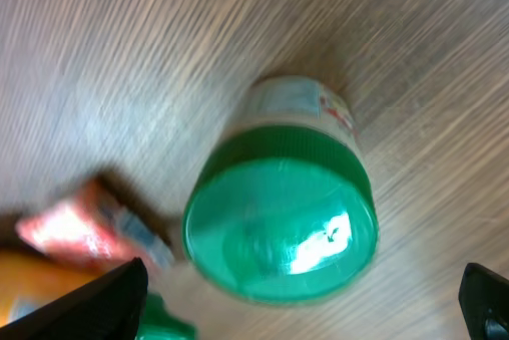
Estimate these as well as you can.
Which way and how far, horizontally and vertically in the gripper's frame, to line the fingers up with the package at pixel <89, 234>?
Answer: It's 12.5 centimeters to the left and 4.7 centimeters down in the gripper's frame.
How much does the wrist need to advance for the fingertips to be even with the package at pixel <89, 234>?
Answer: Approximately 8.0 centimeters.
